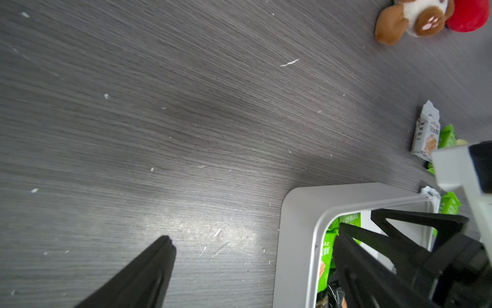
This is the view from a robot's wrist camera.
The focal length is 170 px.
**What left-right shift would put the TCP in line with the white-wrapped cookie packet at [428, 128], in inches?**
right: 11

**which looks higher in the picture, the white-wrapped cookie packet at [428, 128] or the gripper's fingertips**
the white-wrapped cookie packet at [428, 128]

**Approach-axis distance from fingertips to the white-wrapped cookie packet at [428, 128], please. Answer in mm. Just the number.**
188

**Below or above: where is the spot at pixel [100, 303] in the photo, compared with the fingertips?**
below

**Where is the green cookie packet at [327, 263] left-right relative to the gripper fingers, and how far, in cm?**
right: 8

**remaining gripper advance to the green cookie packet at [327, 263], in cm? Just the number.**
5

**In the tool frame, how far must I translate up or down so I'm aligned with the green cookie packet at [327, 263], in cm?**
down: 9

